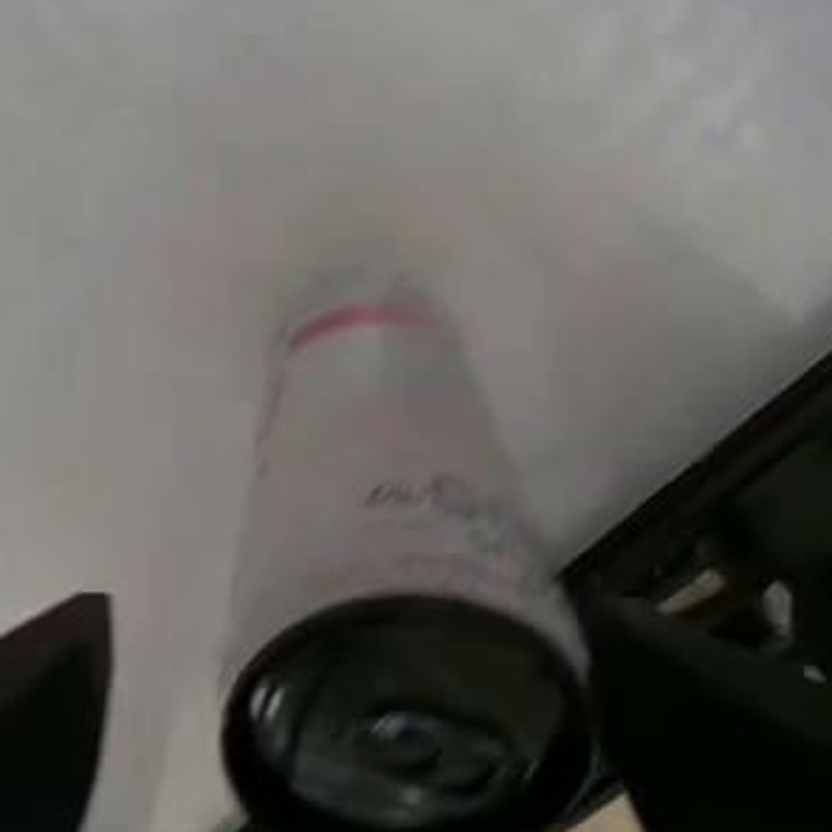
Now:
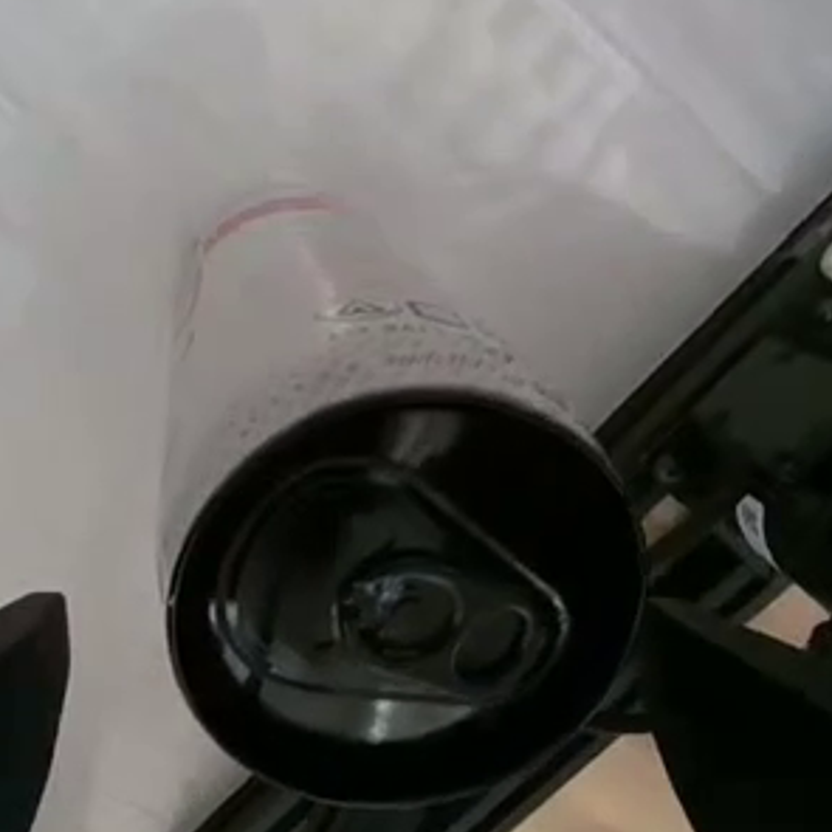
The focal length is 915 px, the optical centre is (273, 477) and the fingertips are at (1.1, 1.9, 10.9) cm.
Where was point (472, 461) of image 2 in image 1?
[463, 646]
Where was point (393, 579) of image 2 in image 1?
[398, 717]
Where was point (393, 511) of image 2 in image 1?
[401, 672]
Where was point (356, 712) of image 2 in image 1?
[363, 803]
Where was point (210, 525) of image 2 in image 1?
[257, 662]
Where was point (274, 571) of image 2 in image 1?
[306, 699]
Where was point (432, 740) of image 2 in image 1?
[422, 829]
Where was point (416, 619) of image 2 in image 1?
[412, 748]
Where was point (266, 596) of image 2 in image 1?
[298, 717]
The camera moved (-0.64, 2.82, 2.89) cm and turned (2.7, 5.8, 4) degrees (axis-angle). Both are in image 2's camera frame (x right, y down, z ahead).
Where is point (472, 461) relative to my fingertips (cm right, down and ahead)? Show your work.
In image 1: (463, 646)
Lens distortion: small
Without the rotation = (463, 646) rotated by (-2.7, -5.8, -4) degrees = (382, 677)
Disparity in y = 677 − 461 = 216 px
Pixels from centre = 677 − 477 = 200 px
Depth = (focal length × move down − pixels from centre × move ahead) ÷ disparity = (915 × 2.82 − 200 × 2.89) ÷ 216 = (2580.3 − 578) ÷ 216 = 2002.3 ÷ 216 = 9.3 cm
Right of the camera = (x − centre x) × depth ÷ focal length = (472 − 273) × 9.3 ÷ 915 = 2.0 cm
Down from the camera = (y − centre y) × depth ÷ focal length = (461 − 477) × 9.3 ÷ 915 = -0.2 cm
Offset = (right, down, depth) − fingertips = (2.0, -0.2, 9.3) − (1.1, 1.9, 10.9) = (0.9, -2.1, -1.6) cm
Is that point where the fingertips would close? no
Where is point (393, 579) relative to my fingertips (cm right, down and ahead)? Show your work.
In image 1: (398, 717)
Lens distortion: small
Without the rotation = (398, 717) rotated by (-2.7, -5.8, -4) degrees = (324, 755)
Disparity in y = 755 − 579 = 176 px
Pixels from centre = 755 − 477 = 278 px
Depth = (focal length × move down − pixels from centre × move ahead) ÷ disparity = (915 × 2.82 − 278 × 2.89) ÷ 176 = (2580.3 − 803.42) ÷ 176 = 1776.88 ÷ 176 = 10.1 cm
Right of the camera = (x − centre x) × depth ÷ focal length = (393 − 273) × 10.1 ÷ 915 = 1.3 cm
Down from the camera = (y − centre y) × depth ÷ focal length = (579 − 477) × 10.1 ÷ 915 = 1.1 cm
Offset = (right, down, depth) − fingertips = (1.3, 1.1, 10.1) − (1.1, 1.9, 10.9) = (0.2, -0.8, -0.8) cm
Is that point where the fingertips would close? yes
